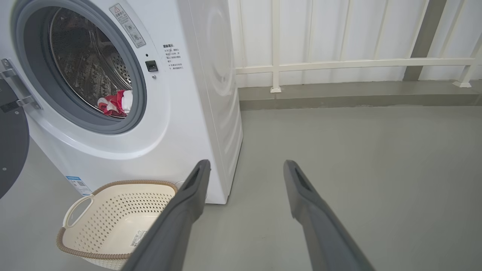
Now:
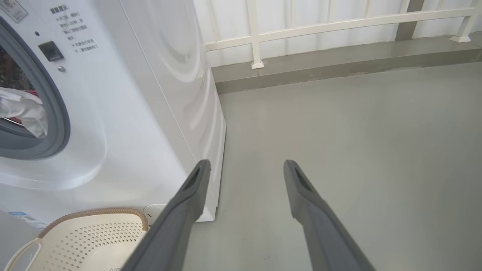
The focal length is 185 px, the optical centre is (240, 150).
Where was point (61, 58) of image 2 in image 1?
[156, 70]
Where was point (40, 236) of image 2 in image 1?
[93, 194]
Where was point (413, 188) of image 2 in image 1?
[394, 201]
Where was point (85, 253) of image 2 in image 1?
[119, 217]
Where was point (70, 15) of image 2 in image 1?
[173, 49]
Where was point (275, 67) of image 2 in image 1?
[291, 93]
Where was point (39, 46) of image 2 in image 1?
[145, 62]
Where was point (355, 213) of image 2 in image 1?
[341, 214]
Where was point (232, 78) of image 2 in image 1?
[253, 98]
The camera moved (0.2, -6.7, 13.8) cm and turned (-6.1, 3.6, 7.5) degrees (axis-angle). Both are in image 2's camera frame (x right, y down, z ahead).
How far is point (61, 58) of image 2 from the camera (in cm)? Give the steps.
Same point in image 1: (156, 70)
Lens distortion: too large to triangulate
Depth ~ 22.8 cm
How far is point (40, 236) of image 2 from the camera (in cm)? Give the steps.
Same point in image 1: (93, 194)
Lens distortion: too large to triangulate
Depth ~ 41.8 cm
